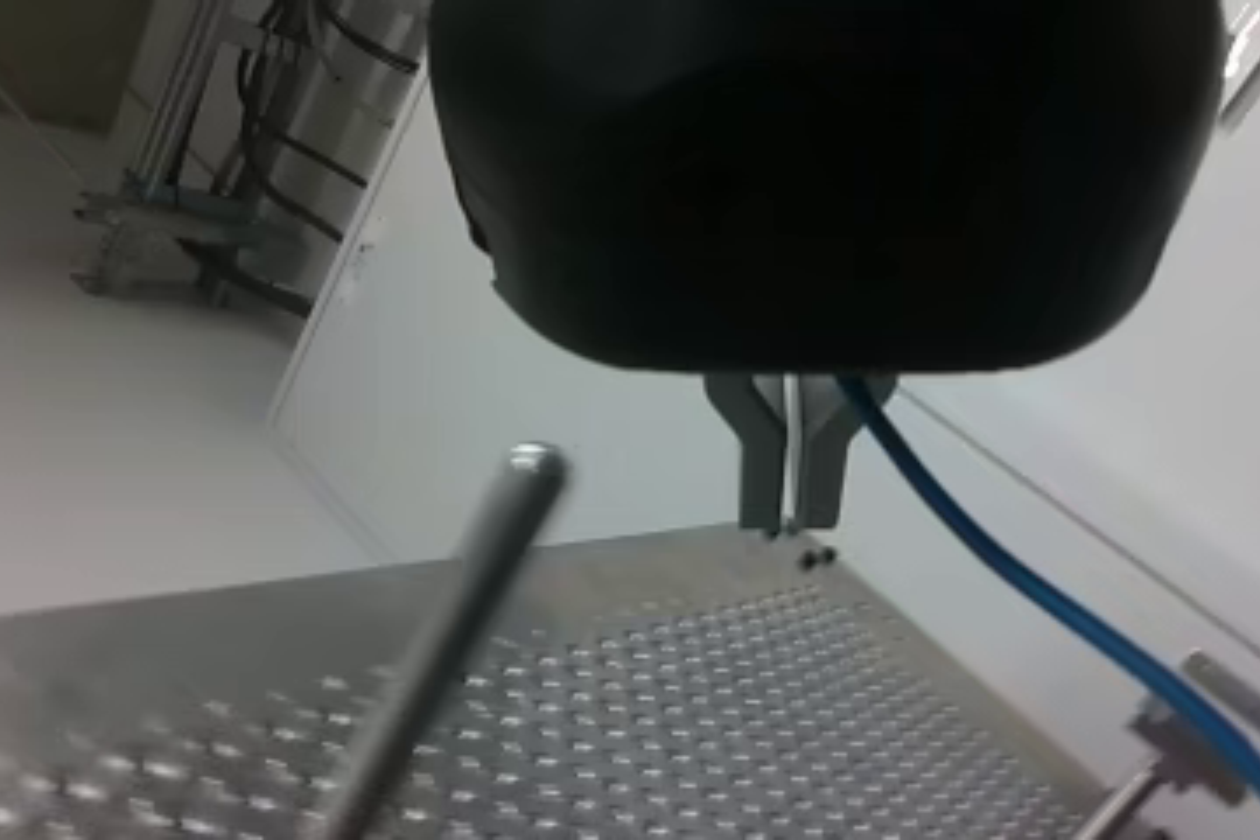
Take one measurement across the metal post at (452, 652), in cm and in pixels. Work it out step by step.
Real size ~ 1.1 cm
Endpoints: (419, 634), (471, 663)
Size in the image = sqrt((471 - 419)**2 + (663 - 634)**2) = 60 px
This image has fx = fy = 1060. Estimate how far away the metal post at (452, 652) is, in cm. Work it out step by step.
Depth = focal length * real size / size in the image = 1060 * 1.1 / 60 = 19.4 cm
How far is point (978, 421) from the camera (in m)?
1.17
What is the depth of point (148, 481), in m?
1.45
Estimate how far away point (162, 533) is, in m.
1.38
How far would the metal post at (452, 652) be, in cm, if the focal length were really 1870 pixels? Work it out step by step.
Depth = focal length * real size / size in the image = 1870 * 1.1 / 60 = 34.3 cm
